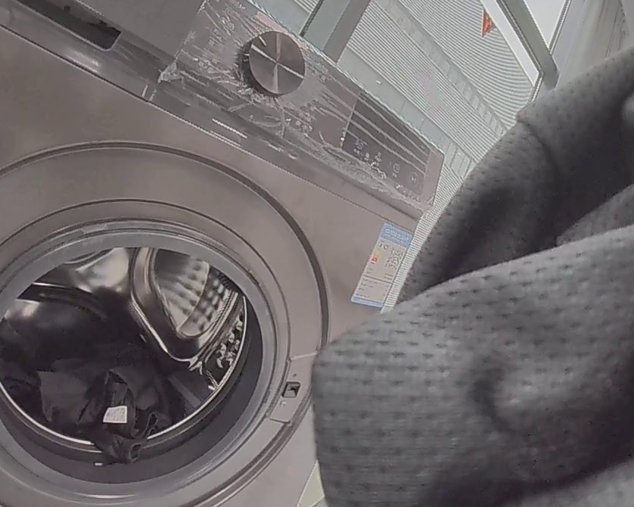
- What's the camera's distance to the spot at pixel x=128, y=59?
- 11.0 in from the camera.
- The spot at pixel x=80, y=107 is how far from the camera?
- I'd estimate 11.1 in.
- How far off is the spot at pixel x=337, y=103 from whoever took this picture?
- That's 15.6 in.
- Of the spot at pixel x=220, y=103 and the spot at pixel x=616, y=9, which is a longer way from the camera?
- The spot at pixel x=616, y=9 lies farther out.
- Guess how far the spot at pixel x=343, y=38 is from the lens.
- Close to 41.9 in.
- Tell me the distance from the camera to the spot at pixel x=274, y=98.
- 13.9 in, roughly.
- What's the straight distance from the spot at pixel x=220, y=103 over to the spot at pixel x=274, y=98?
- That's roughly 2.0 in.
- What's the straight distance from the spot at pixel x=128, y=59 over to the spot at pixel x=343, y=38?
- It's about 37.2 in.
